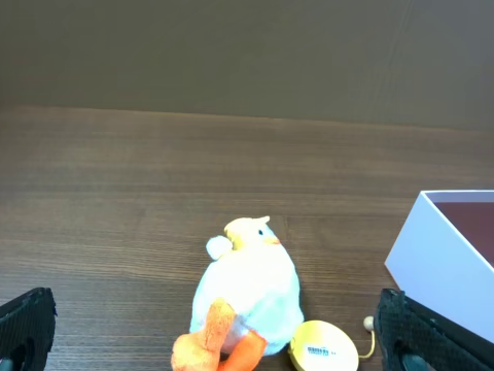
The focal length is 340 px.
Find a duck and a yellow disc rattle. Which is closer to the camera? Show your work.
Duck: pixel (247, 315), depth: about 21.3 cm
Yellow disc rattle: pixel (322, 348), depth: about 25.1 cm
Compare the depths: 21.3 < 25.1
Closer: duck
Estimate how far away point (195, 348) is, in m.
0.205
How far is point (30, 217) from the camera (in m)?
0.373
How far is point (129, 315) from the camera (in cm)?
27.9
